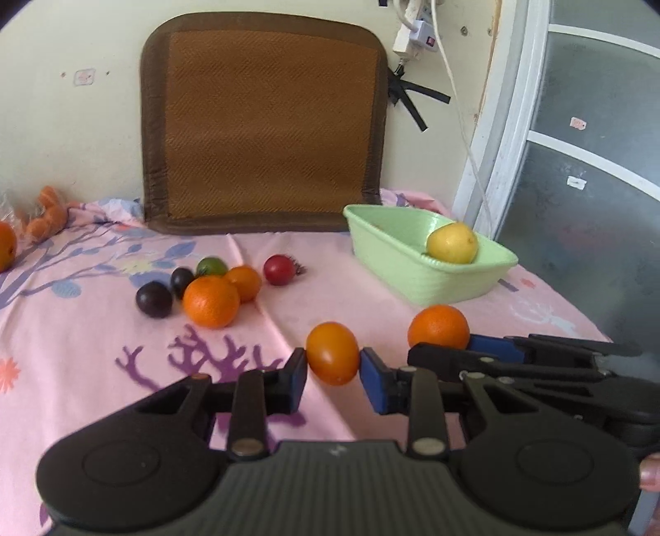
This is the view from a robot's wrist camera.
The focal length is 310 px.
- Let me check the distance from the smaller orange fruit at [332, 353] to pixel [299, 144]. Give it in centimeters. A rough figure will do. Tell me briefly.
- Straight line: 38 centimetres.
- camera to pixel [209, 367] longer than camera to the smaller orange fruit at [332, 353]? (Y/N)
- Y.
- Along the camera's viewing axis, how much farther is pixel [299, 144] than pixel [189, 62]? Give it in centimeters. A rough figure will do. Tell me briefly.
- Just about 13 centimetres.
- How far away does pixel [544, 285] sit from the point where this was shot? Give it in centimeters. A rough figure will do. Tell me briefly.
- About 42 centimetres.
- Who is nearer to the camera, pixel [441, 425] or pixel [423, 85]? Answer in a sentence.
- Pixel [441, 425] is the nearer one.
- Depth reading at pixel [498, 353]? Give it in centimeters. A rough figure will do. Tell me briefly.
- 17 centimetres from the camera.
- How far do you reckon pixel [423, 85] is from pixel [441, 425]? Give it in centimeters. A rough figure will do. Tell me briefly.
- About 60 centimetres apart.
